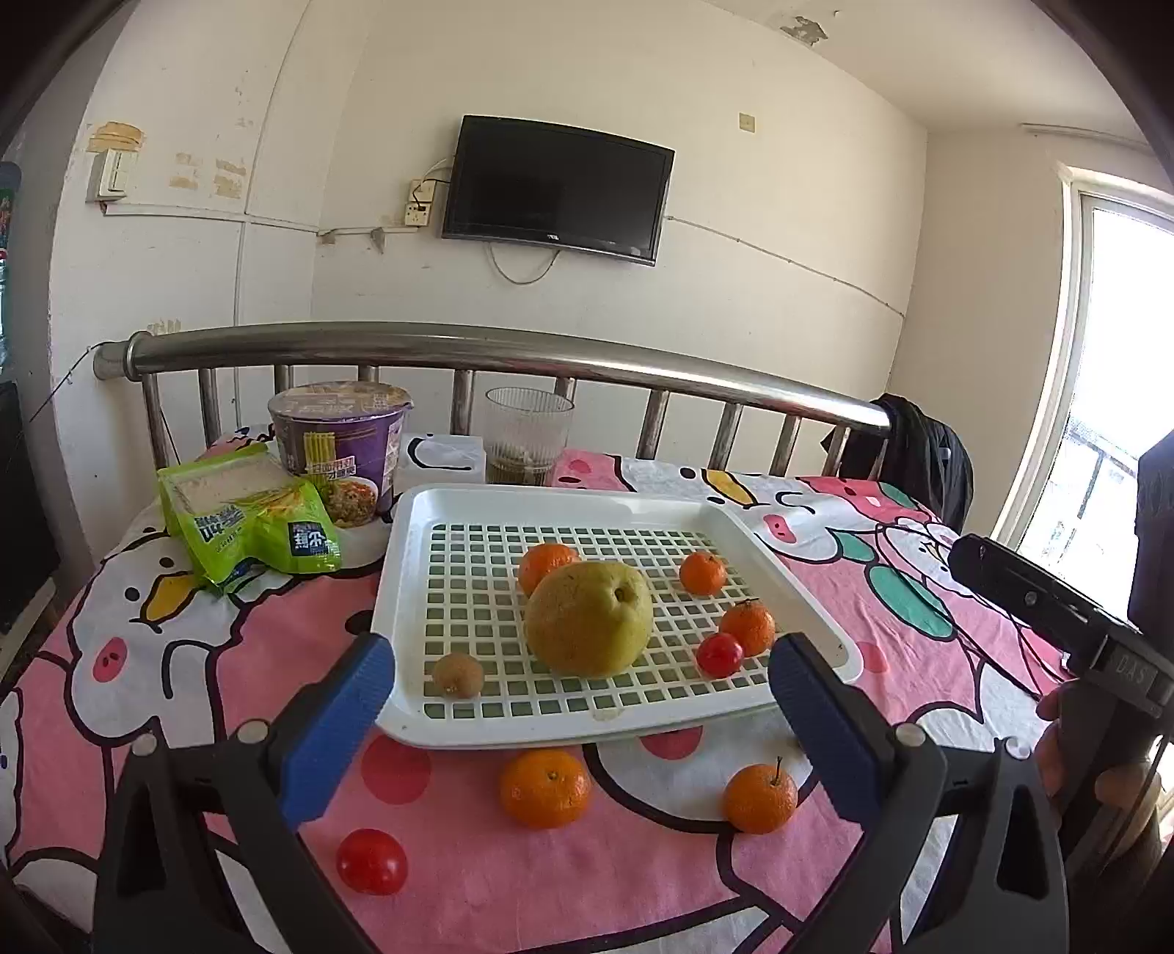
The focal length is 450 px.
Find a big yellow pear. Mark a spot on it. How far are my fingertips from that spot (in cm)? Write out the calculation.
Where the fingertips would meet: pixel (579, 623), depth ≈ 13.1 cm
Big yellow pear: pixel (589, 618), depth ≈ 22.0 cm
Forward = object depth - fingertip depth = 22.0 - 13.1 = 8.9 cm
Right of the fingertips ≈ 0.5 cm
Down from the fingertips ≈ 2.1 cm
Straight-line distance = √(forward² + right² + down²) = √(8.9² + 0.5² + 2.1²) = 9.2 cm
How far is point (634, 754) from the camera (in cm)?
22.1
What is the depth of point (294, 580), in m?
0.28
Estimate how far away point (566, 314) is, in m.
1.54
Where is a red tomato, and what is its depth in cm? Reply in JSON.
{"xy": [373, 861], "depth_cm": 12.1}
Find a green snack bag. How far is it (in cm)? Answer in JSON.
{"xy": [250, 518], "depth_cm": 24.7}
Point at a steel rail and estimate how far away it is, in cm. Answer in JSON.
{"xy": [514, 360], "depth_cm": 57.8}
